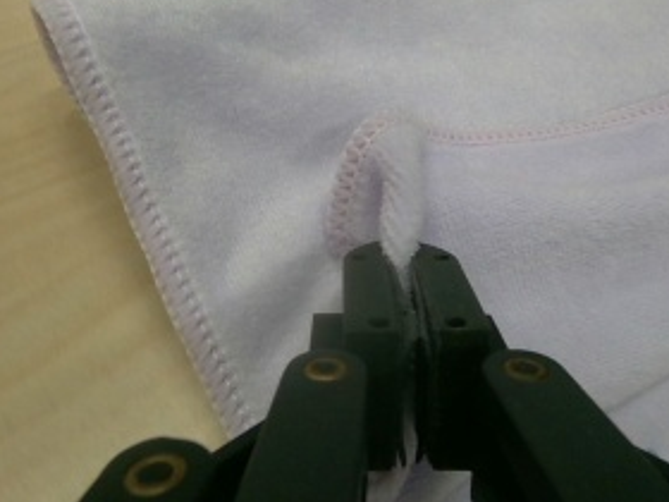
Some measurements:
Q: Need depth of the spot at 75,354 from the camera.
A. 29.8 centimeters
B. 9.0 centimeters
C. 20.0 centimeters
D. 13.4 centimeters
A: D
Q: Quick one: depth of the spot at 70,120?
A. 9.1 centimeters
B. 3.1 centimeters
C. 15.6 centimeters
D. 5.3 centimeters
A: C
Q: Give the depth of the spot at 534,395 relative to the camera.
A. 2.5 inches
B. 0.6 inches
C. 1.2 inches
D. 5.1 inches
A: A
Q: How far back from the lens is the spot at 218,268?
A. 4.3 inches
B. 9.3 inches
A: A
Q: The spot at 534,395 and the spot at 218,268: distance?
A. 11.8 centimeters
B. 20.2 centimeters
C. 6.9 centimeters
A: C
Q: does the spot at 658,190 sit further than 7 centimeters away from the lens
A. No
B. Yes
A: B
